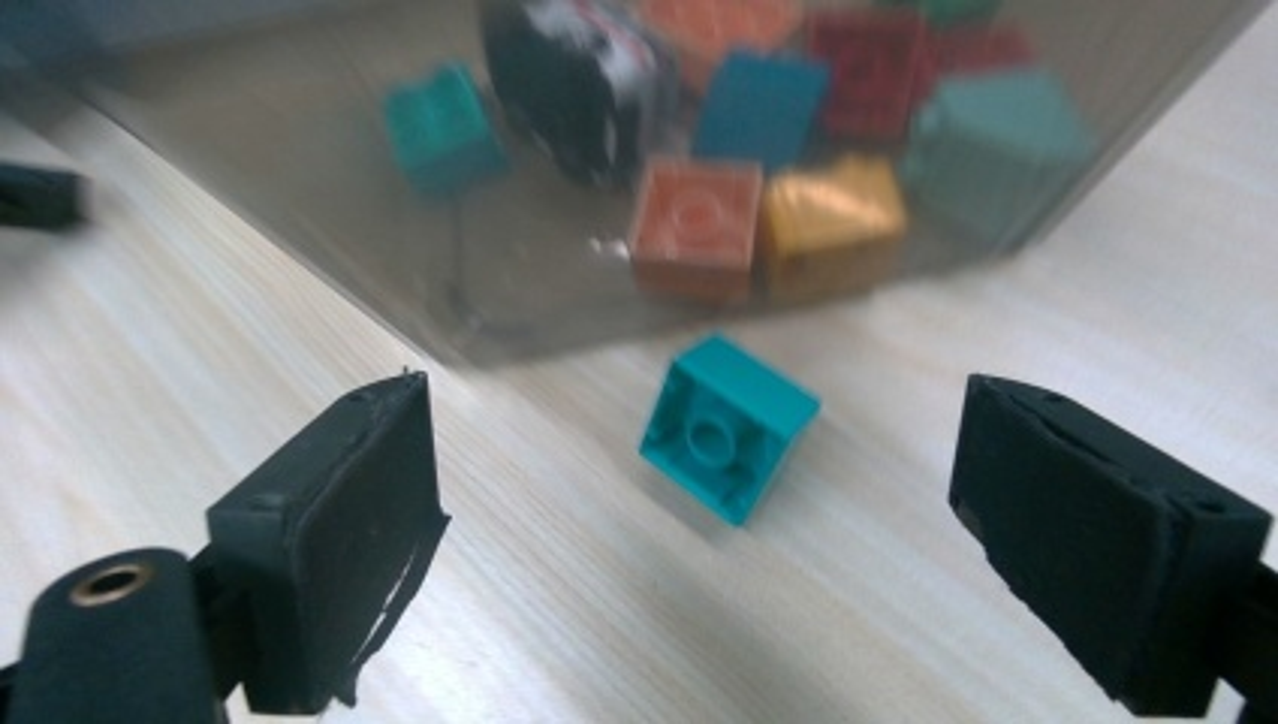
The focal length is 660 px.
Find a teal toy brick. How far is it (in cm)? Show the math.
Location: (999, 149)
Opposite edges: (930, 210), (1058, 82)
Apparent size = sqrt((1058 - 930)**2 + (210 - 82)**2) = 181 px
Real size ~ 3.6 cm
Distance from the camera = focal length * real size / apparent size = 660 * 3.6 / 181 = 13.1 cm
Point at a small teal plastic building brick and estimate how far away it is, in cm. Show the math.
Location: (733, 414)
Opposite edges: (681, 483), (762, 362)
Apparent size = sqrt((762 - 681)**2 + (483 - 362)**2) = 146 px
Real size ~ 3.5 cm
Distance from the camera = focal length * real size / apparent size = 660 * 3.5 / 146 = 15.8 cm
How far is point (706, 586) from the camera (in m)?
0.161
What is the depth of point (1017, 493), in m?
0.083
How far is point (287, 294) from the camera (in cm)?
21.7
